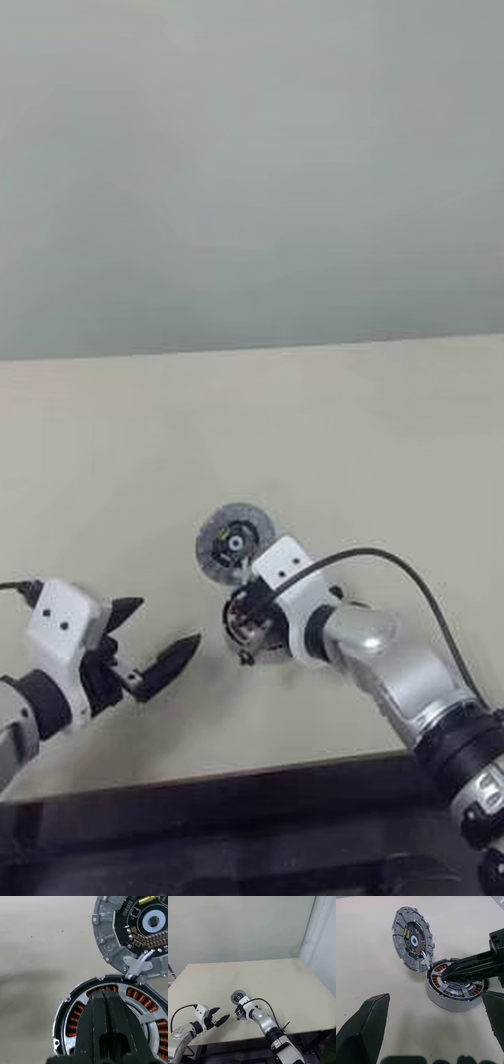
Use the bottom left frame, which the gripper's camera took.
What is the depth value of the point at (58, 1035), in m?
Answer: 0.101 metres.
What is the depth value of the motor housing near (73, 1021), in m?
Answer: 0.103 metres.
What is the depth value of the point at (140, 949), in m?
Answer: 0.111 metres.
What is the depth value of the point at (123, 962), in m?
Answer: 0.117 metres.
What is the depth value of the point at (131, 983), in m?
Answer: 0.110 metres.
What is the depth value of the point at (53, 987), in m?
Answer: 0.154 metres.
